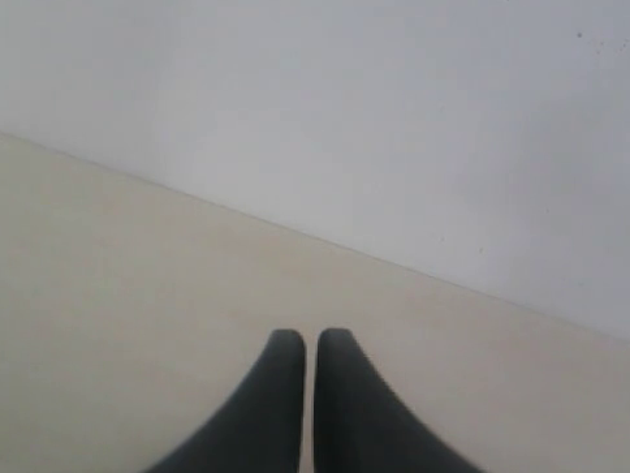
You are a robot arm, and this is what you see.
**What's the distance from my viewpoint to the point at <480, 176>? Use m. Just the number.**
0.656

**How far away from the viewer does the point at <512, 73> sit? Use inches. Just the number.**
24.0

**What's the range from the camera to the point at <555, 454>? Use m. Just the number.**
0.494

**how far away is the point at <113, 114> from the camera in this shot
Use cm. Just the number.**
68.1

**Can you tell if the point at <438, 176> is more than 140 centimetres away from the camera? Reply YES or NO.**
NO

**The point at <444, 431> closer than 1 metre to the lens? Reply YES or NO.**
YES

